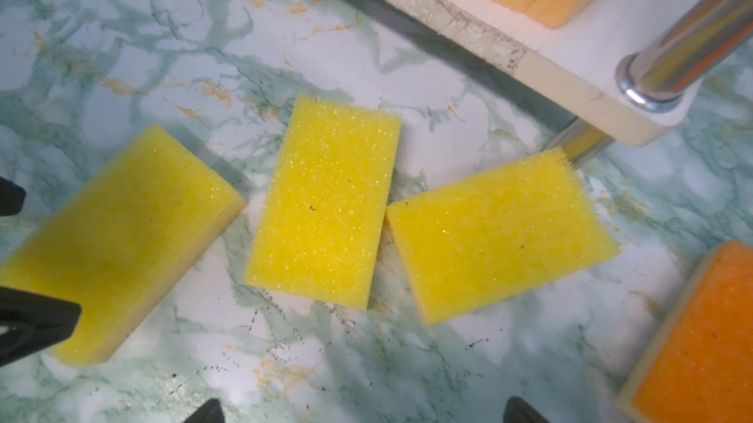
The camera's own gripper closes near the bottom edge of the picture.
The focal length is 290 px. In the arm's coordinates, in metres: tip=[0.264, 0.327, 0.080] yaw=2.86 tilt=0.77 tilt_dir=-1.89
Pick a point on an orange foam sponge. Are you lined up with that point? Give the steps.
Orange foam sponge: pixel (685, 394)
Going straight down, the gripper lands at: (354, 384)
Error right in the image ≈ 0.160 m
Error up in the image ≈ -0.004 m
Image right, in the arm's axes = (cos(yaw), sin(yaw)) = (cos(2.86), sin(2.86)) = (-0.961, 0.278)
Image up, in the arm's axes = (-sin(yaw), cos(yaw)) = (-0.278, -0.961)
Move = error right × image right + error up × image up = 0.160 × (-0.961, 0.278) + (-0.004) × (-0.278, -0.961) = (-0.153, 0.048) m
Goal = tip + move = (0.264, 0.327) + (-0.153, 0.048) = (0.111, 0.375) m
Distance to move = √((-0.153)² + 0.048²) = 0.160 m
Lined up (within 0.02 m)? 0.160 ≥ 0.02, so no
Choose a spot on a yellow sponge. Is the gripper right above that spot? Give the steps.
Yellow sponge: pixel (313, 255)
Going straight down, the gripper lands at: (354, 384)
Error right in the image ≈ -0.023 m
Error up in the image ≈ 0.063 m
Image right, in the arm's axes = (cos(yaw), sin(yaw)) = (cos(2.86), sin(2.86)) = (-0.961, 0.278)
Image up, in the arm's axes = (-sin(yaw), cos(yaw)) = (-0.278, -0.961)
Move = error right × image right + error up × image up = -0.023 × (-0.961, 0.278) + 0.063 × (-0.278, -0.961) = (0.005, -0.067) m
Goal = tip + move = (0.264, 0.327) + (0.005, -0.067) = (0.269, 0.260) m
Distance to move = √(0.005² + (-0.067)²) = 0.067 m
Lined up (within 0.02 m)? 0.067 ≥ 0.02, so no
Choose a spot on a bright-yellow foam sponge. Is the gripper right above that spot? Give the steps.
Bright-yellow foam sponge: pixel (115, 248)
Going straight down, the gripper lands at: (354, 384)
Error right in the image ≈ -0.131 m
Error up in the image ≈ 0.067 m
Image right, in the arm's axes = (cos(yaw), sin(yaw)) = (cos(2.86), sin(2.86)) = (-0.961, 0.278)
Image up, in the arm's axes = (-sin(yaw), cos(yaw)) = (-0.278, -0.961)
Move = error right × image right + error up × image up = -0.131 × (-0.961, 0.278) + 0.067 × (-0.278, -0.961) = (0.107, -0.101) m
Goal = tip + move = (0.264, 0.327) + (0.107, -0.101) = (0.371, 0.226) m
Distance to move = √(0.107² + (-0.101)²) = 0.147 m
Lined up (within 0.02 m)? 0.147 ≥ 0.02, so no
